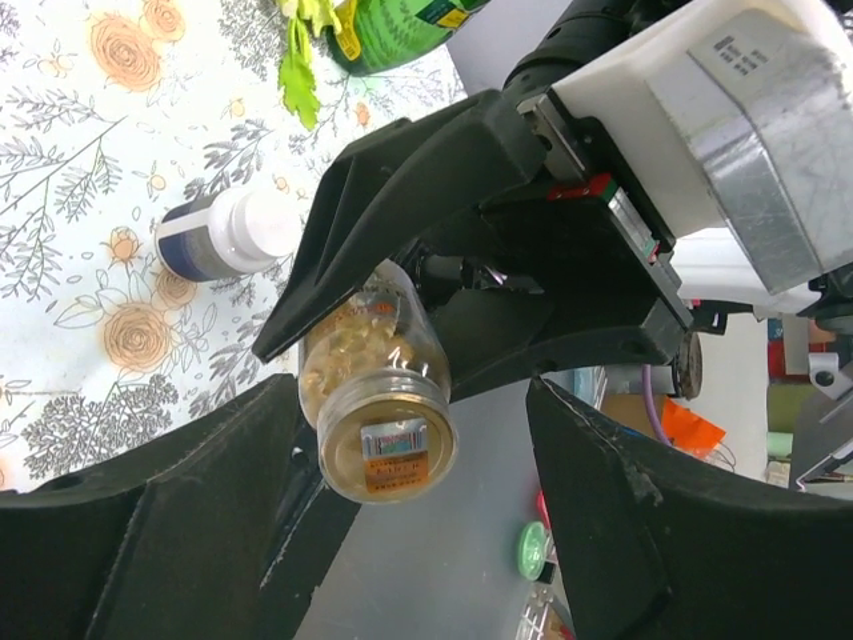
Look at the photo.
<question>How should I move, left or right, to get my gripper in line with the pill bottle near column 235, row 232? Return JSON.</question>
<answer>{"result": "left"}</answer>
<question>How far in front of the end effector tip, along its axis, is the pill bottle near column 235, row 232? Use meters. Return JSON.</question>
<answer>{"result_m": 0.135}</answer>
